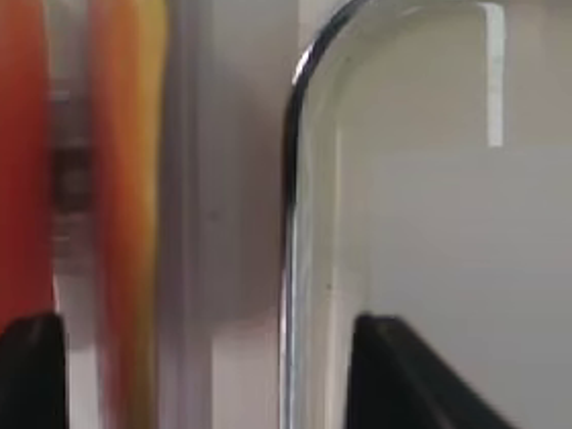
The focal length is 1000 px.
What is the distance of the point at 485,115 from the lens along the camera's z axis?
0.625 ft

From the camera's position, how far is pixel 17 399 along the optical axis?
0.10m

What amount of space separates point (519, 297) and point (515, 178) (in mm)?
24

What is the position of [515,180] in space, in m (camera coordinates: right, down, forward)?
(0.043, -0.007, 0.195)

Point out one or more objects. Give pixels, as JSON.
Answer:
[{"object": "thinner-looking slice", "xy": [121, 188]}]

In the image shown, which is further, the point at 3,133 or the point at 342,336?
the point at 342,336

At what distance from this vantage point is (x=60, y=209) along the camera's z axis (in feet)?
0.61

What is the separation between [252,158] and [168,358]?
1.76 inches

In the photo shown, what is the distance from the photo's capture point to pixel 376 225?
197mm

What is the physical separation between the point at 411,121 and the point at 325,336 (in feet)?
0.15

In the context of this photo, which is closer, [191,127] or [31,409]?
[31,409]

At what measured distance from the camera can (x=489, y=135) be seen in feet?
0.63

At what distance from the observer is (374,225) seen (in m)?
0.20

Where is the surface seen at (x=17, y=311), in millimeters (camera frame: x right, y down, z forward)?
(-40, 14, 148)

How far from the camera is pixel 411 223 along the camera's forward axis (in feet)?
0.65

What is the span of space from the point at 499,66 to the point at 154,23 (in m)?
0.11

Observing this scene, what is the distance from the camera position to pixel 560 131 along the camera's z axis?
0.19 m

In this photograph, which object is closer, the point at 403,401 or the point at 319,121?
the point at 403,401
